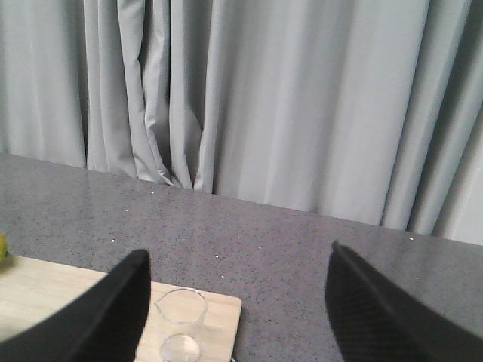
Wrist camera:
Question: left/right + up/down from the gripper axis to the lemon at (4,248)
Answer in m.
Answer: Move 0.29 metres to the left and 0.17 metres down.

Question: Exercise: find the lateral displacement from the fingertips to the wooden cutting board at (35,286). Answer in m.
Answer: Should be 0.24 metres to the left.

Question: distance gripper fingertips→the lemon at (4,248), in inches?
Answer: Roughly 18 inches.

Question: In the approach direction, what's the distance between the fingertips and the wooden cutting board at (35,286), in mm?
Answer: Estimated 271 millimetres.

